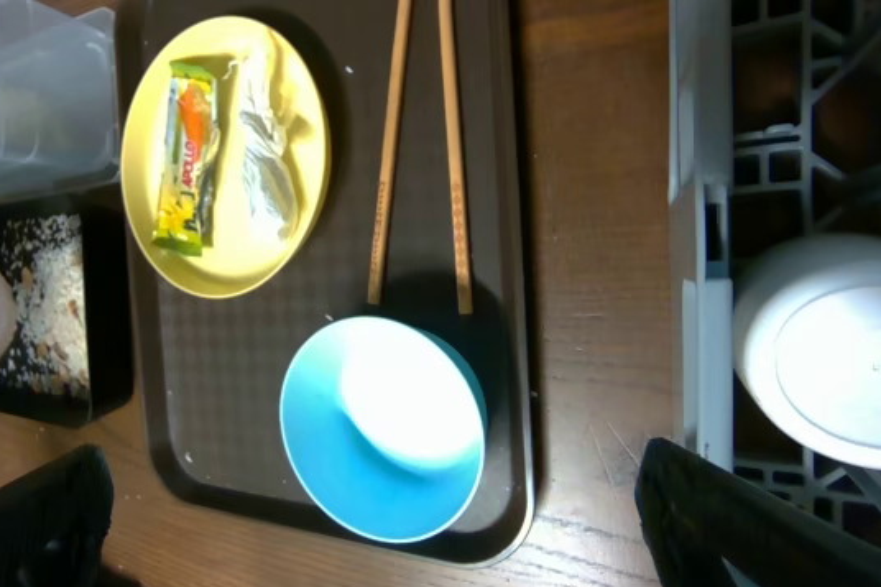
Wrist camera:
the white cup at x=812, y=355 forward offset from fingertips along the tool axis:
55 mm
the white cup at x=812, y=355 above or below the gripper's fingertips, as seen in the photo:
Above
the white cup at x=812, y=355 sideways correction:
Right 125 mm
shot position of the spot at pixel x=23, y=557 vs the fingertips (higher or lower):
Lower
